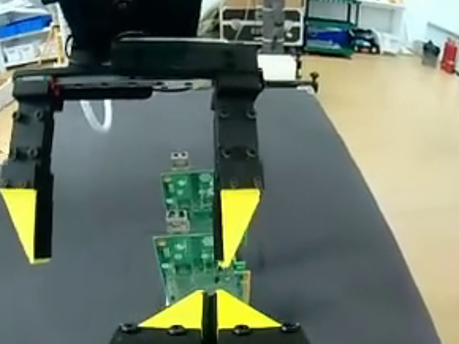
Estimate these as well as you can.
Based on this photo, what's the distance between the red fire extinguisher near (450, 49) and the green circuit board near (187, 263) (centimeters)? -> I get 447.4 cm.
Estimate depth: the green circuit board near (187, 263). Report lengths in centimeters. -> The depth is 24.1 cm.
